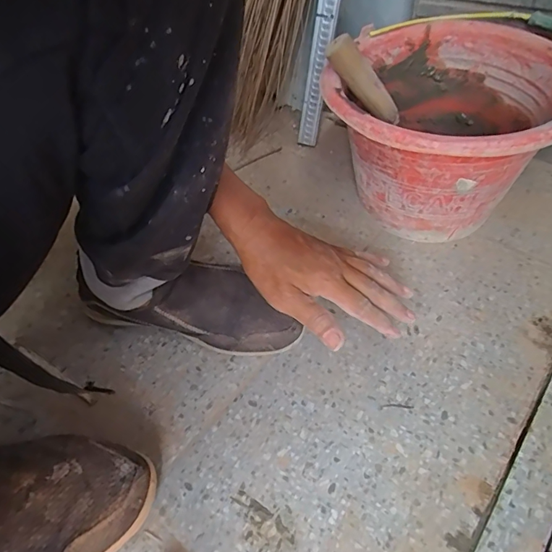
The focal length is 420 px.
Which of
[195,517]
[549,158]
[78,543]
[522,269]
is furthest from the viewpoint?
[549,158]

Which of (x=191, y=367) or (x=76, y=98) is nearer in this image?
(x=76, y=98)

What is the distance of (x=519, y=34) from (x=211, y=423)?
590mm

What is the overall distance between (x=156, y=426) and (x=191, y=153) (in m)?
0.28

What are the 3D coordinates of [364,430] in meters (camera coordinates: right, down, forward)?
(0.086, 0.150, 0.418)

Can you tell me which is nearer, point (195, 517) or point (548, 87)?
point (195, 517)

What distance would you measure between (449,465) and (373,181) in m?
0.32

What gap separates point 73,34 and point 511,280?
0.52 m

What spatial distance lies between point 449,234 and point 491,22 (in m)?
0.29

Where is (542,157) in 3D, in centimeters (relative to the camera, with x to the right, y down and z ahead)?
(42.0, -18.8, 65.7)

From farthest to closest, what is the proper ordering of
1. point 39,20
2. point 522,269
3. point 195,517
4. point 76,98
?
point 522,269, point 195,517, point 76,98, point 39,20

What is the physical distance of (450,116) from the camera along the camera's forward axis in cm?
60.5

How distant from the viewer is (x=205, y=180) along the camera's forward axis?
1.037ft

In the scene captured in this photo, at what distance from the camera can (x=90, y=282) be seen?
0.44 meters

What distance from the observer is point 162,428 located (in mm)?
433

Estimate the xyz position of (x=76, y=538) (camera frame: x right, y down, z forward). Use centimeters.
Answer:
(-15.7, 20.6, 34.4)

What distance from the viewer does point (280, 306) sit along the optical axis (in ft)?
1.28

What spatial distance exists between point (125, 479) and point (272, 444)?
0.13 meters

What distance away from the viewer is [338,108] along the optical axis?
441mm

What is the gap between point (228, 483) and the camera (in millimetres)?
397

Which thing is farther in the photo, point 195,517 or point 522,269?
point 522,269

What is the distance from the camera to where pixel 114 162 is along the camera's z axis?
10.21 inches

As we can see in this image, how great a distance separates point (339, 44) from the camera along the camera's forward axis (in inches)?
18.07
